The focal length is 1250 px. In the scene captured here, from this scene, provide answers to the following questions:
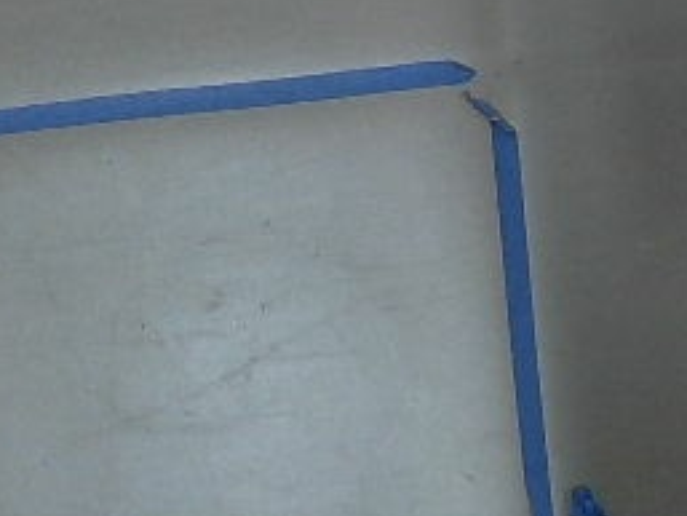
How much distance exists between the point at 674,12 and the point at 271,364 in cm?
20.3

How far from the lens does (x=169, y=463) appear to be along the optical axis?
50.2cm

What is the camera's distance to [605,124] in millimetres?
462

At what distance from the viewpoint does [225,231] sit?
487 millimetres

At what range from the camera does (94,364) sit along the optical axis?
50.1 centimetres

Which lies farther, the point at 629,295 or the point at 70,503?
the point at 70,503

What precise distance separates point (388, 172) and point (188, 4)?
97 millimetres

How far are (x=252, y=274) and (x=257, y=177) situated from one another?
0.037 meters

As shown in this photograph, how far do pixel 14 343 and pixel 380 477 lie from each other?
0.501 ft

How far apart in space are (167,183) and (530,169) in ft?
0.455

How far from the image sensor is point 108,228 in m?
0.493

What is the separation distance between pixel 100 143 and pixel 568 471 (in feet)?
0.721

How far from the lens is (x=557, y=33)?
0.460m

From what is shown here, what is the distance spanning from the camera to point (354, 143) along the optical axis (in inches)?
18.70

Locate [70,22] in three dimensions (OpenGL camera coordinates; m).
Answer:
(-0.102, 0.088, -0.483)

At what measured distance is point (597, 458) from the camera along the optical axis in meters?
0.478

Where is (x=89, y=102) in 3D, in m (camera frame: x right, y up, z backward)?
(-0.095, 0.059, -0.486)

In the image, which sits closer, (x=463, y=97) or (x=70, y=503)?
(x=463, y=97)

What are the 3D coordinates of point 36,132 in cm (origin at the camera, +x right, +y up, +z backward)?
(-11.6, 4.8, -49.1)

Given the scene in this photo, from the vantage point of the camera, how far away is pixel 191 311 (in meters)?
0.493
